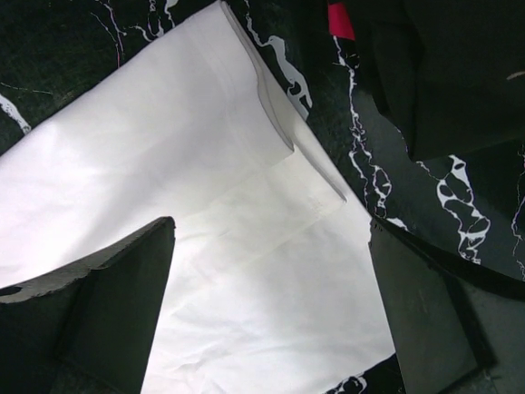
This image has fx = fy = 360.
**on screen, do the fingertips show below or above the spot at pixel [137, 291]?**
above

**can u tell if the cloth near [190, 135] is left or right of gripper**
left

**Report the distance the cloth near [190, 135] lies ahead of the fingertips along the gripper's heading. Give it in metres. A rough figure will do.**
0.07 metres

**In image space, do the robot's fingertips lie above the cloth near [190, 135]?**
no

